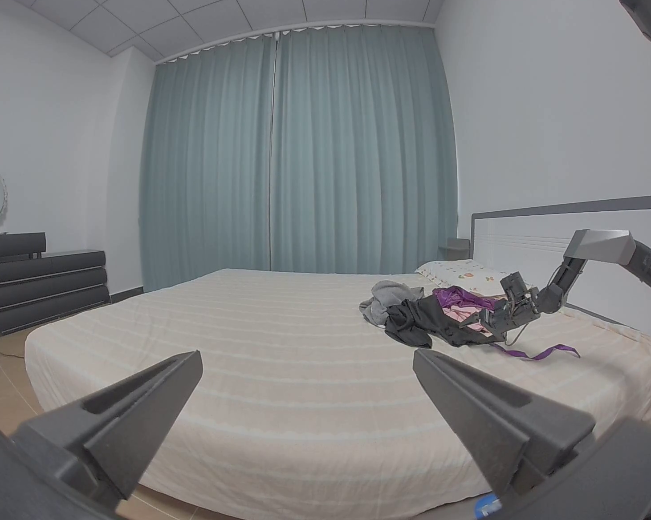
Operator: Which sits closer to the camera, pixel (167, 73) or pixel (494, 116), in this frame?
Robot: Pixel (494, 116).
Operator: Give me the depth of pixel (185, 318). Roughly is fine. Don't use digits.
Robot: Twenty-nine inches.
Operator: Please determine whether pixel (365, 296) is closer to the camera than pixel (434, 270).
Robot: Yep.
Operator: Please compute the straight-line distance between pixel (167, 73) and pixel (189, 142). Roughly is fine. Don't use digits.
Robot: Forty-six inches.
